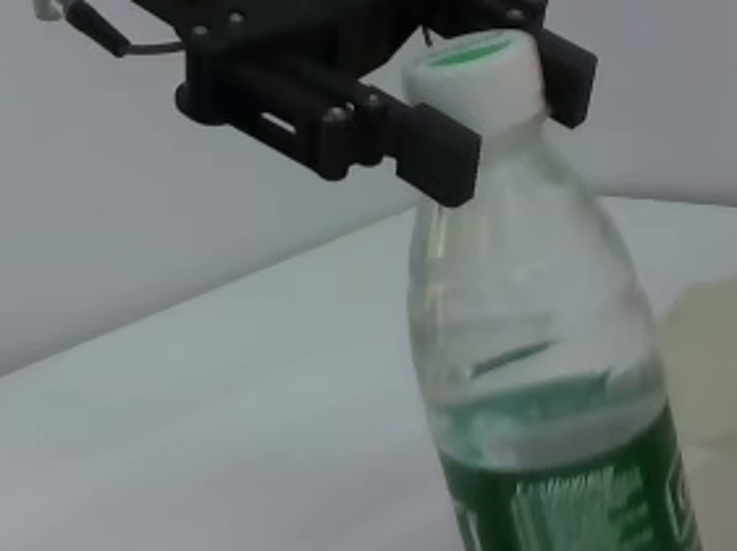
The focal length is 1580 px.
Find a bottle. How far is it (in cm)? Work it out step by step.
Pixel: (536, 358)
Opposite edges: (432, 417), (660, 368)
Span in pixels = sqrt((660 - 432)**2 + (417 - 368)**2) = 233 px
True span ~ 5.8 cm
Distance = focal length * true span / span in pixels = 1580 * 5.8 / 233 = 39.3 cm
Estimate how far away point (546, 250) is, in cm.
38.7
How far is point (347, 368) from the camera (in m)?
0.758
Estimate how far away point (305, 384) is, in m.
0.753
